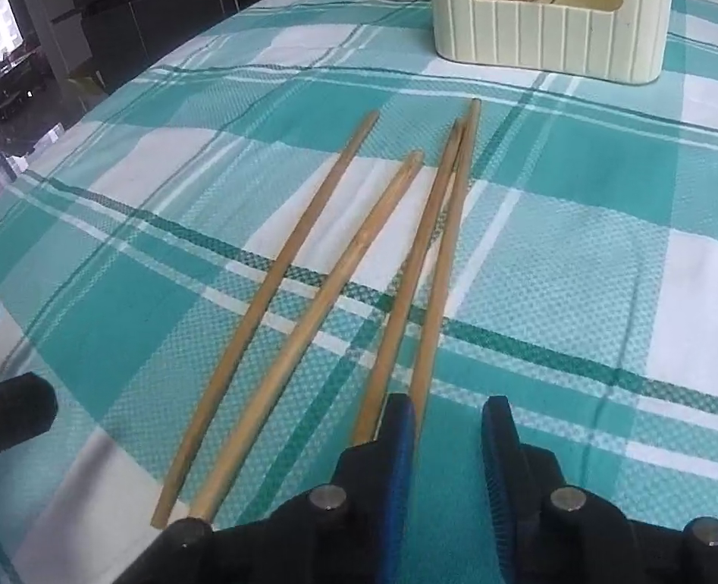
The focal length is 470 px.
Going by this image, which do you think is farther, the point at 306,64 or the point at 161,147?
the point at 306,64

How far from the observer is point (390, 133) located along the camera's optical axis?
24.0cm

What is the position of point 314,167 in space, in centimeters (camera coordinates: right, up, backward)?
(-2.4, 6.3, -23.3)

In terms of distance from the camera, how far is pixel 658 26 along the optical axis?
204mm

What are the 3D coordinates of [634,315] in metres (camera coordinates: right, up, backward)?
(0.094, -0.009, -0.140)

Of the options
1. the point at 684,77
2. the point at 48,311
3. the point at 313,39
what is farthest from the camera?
the point at 313,39

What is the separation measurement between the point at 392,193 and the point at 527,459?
0.460ft

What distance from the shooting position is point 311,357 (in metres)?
0.16

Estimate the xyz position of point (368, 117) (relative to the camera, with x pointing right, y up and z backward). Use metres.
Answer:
(0.003, 0.099, -0.254)

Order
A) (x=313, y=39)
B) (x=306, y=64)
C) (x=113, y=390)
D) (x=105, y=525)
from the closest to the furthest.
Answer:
1. (x=105, y=525)
2. (x=113, y=390)
3. (x=306, y=64)
4. (x=313, y=39)

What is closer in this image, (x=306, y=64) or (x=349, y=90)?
(x=349, y=90)

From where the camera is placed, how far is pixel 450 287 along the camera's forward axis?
0.17 m

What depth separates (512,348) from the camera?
5.68 inches

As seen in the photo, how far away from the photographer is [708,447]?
0.10 meters

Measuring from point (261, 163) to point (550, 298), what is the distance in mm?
170

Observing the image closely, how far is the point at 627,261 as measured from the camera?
15.6cm

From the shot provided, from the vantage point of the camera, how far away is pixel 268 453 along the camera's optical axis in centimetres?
13.9

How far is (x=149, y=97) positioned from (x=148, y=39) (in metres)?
0.97

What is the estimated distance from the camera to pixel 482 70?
274 mm

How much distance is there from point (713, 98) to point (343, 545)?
316 millimetres

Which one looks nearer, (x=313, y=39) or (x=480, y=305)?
(x=480, y=305)

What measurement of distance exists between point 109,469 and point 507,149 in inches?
8.77

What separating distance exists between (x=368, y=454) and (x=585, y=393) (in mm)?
75
